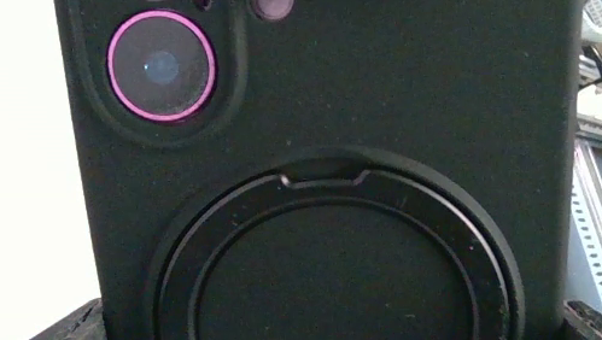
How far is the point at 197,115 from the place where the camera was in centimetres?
7.1

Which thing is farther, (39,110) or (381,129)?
(39,110)

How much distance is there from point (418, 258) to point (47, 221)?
269 millimetres

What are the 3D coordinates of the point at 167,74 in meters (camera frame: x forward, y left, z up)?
(0.070, 0.018, 0.013)

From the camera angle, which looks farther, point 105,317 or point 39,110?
point 39,110

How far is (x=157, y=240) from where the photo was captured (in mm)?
77

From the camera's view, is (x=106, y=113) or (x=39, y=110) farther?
(x=39, y=110)

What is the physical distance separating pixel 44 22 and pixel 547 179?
34.2cm

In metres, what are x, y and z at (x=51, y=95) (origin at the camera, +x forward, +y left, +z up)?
(0.320, 0.150, 0.045)

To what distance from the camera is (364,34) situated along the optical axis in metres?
0.07

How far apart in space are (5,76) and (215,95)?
0.29 meters

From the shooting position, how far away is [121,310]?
0.08 m

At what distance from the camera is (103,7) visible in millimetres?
71

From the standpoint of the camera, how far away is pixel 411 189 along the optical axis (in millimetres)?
72

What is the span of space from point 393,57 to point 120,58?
3.7cm

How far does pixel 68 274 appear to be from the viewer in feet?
0.96

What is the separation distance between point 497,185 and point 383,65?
0.02 metres

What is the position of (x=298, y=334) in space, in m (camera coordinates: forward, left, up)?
(0.080, 0.000, -0.025)

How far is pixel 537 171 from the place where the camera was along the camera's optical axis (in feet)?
0.23

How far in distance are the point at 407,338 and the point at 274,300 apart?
21 mm

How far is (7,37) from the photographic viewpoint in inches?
12.50
